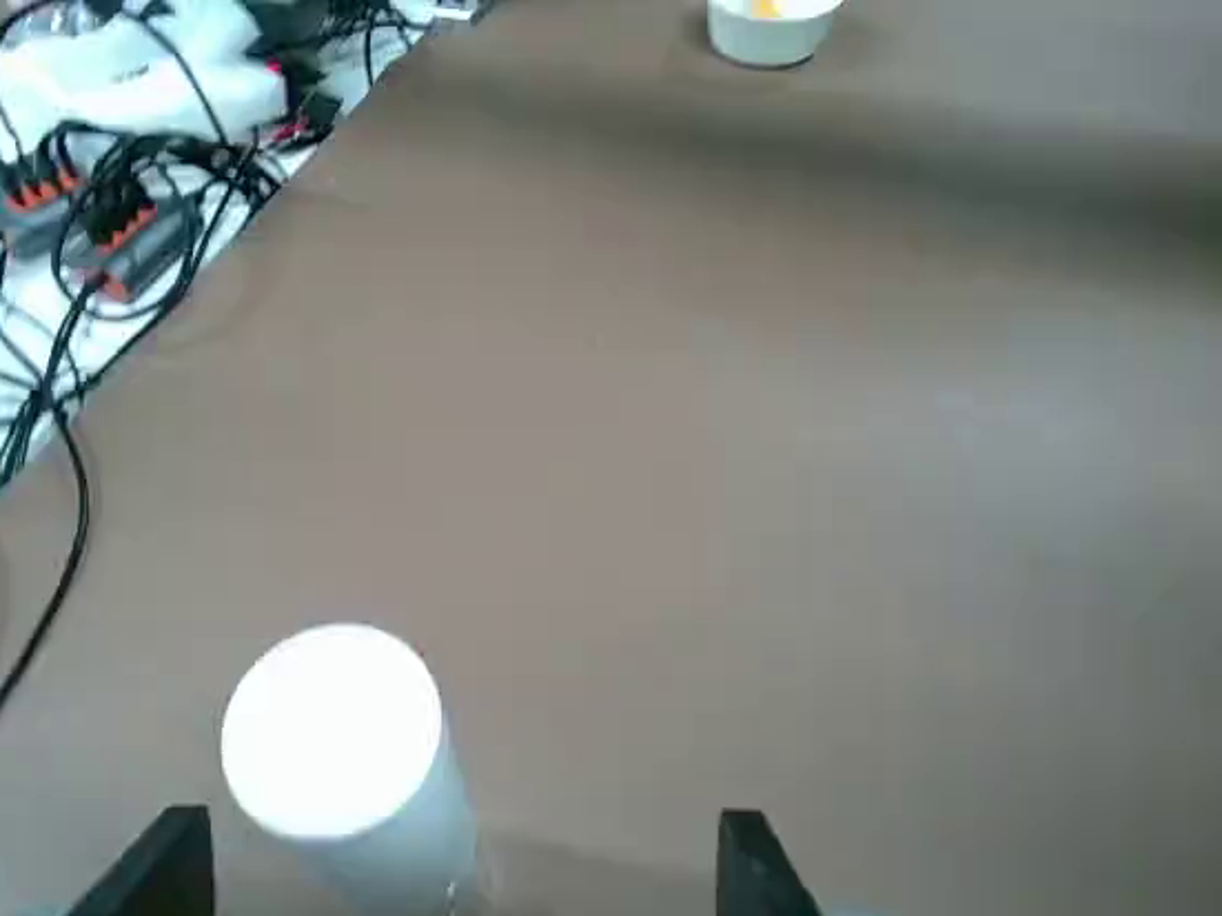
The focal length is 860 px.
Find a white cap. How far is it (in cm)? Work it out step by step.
Location: (331, 730)
Edge pixels: (222, 731), (440, 731)
Apparent size = 440 - 222 = 218 px
Physical size: about 5.9 cm
Distance = focal length * physical size / apparent size = 860 * 5.9 / 218 = 23.3 cm
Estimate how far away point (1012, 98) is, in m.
0.709
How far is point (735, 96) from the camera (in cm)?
73.2
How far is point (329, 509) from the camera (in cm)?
50.0
